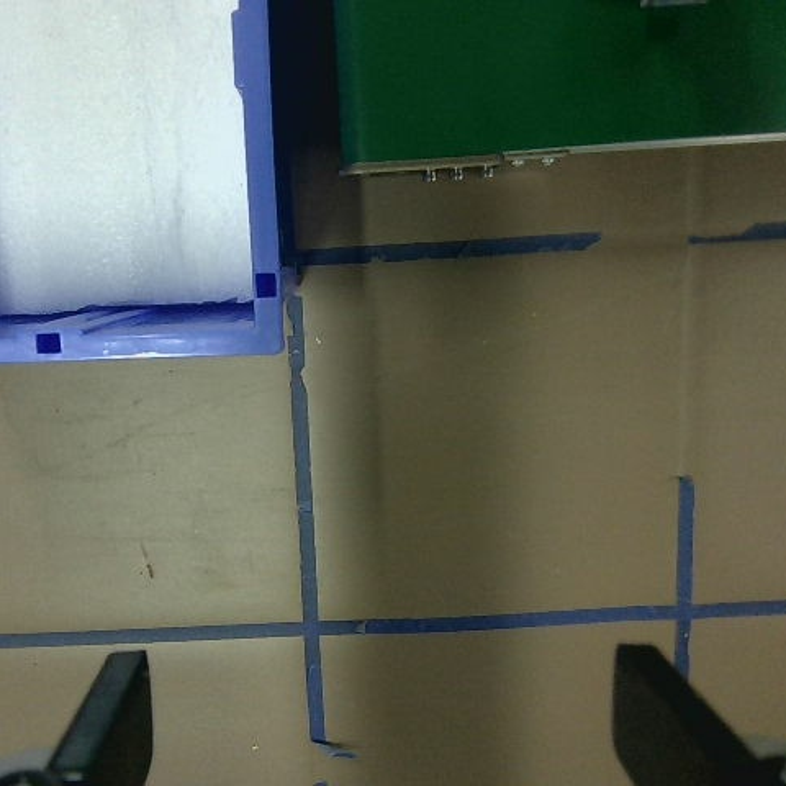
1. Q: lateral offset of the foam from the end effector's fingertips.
Left by 5.2 inches.
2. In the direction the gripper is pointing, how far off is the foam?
~10.8 inches.
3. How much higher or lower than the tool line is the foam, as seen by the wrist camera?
Up by 7.2 inches.
